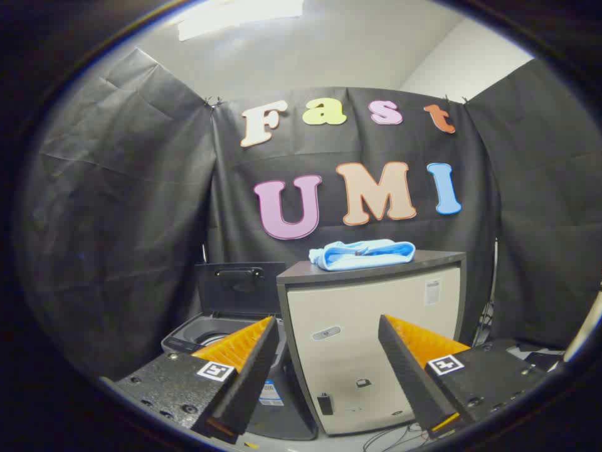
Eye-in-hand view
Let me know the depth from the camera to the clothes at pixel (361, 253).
39.0 cm or so.
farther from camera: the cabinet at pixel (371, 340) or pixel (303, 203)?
Pixel (303, 203) is deeper.
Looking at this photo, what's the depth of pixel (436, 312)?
I'd estimate 32.4 cm.
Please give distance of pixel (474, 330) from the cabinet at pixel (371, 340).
Straight line: 122.6 cm.
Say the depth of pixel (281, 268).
Roughly 67.3 cm.
